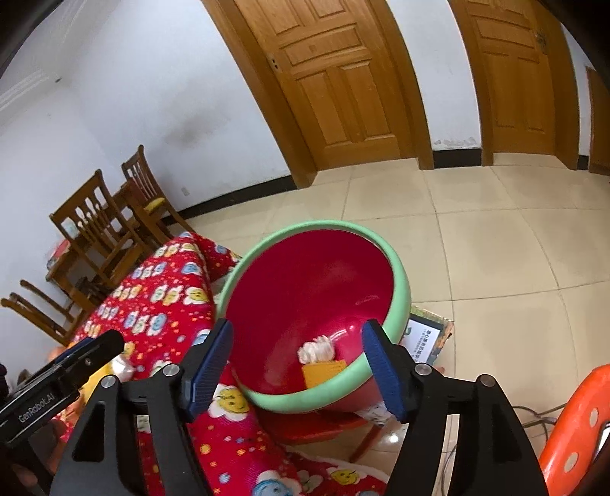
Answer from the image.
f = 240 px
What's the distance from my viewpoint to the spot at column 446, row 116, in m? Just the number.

0.978

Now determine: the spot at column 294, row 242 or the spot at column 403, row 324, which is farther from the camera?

spot at column 294, row 242

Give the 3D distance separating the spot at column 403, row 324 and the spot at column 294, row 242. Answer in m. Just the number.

0.204

